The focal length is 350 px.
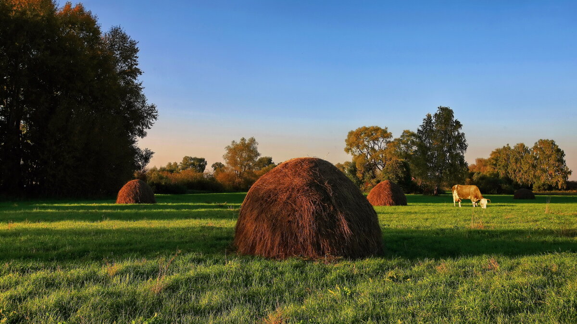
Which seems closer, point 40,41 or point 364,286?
point 364,286

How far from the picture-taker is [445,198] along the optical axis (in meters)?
41.3

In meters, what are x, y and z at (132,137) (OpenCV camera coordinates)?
(-19.14, -3.07, 43.44)

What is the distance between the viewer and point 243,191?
63156 millimetres

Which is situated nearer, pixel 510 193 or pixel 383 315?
pixel 383 315

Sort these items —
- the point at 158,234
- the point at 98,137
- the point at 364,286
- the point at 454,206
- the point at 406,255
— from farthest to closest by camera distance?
the point at 98,137 > the point at 454,206 > the point at 158,234 > the point at 406,255 > the point at 364,286

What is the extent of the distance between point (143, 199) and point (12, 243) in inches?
648

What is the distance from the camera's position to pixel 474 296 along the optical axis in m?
5.39

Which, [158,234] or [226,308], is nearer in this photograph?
[226,308]

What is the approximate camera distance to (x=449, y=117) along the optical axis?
2345 inches

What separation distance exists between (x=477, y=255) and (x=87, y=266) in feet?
28.7

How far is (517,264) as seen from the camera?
7.69 metres

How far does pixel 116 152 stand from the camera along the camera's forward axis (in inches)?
1312

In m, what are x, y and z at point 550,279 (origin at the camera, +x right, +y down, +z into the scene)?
(4.78, 2.15, 6.47)

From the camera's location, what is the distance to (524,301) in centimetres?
533

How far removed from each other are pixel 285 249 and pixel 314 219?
955mm

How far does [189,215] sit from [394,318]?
14.4m

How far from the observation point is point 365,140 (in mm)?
69188

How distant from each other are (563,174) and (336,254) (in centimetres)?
8957

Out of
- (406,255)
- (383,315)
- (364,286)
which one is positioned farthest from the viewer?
(406,255)

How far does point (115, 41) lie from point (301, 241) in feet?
144

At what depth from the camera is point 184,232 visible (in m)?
11.7

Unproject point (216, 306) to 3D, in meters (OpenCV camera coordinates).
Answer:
(-1.01, 2.02, 4.97)
